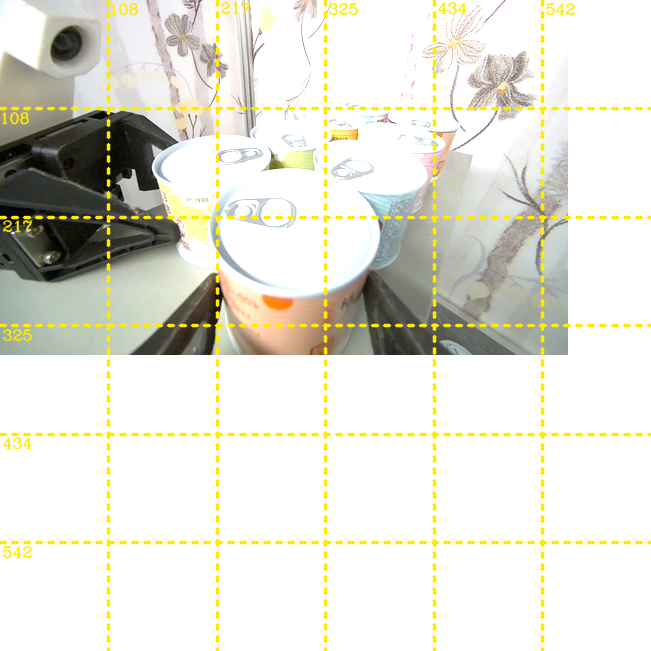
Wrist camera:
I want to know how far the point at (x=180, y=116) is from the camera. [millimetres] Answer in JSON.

{"result_mm": 659}

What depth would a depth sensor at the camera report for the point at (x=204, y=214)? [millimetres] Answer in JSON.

{"result_mm": 117}

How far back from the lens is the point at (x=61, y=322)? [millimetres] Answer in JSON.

{"result_mm": 107}

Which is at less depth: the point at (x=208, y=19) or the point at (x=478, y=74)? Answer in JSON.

{"result": "point at (x=478, y=74)"}

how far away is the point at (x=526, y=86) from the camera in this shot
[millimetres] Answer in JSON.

{"result_mm": 326}

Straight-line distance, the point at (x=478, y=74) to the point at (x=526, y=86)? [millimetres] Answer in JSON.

{"result_mm": 67}

